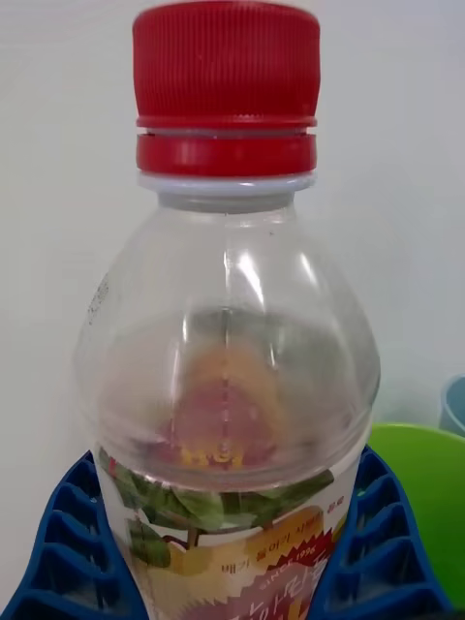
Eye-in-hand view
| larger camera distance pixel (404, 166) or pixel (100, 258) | pixel (404, 166) |
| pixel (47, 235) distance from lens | 0.278 m |
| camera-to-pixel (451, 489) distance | 0.326 m |
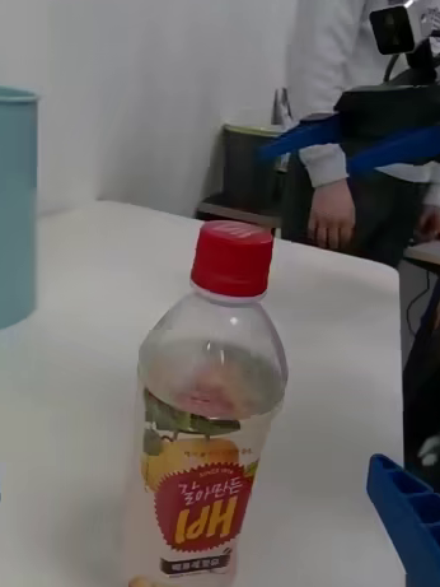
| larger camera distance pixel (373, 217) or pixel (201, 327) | pixel (373, 217) |
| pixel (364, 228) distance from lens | 1.112 m |
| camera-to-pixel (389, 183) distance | 1.089 m |
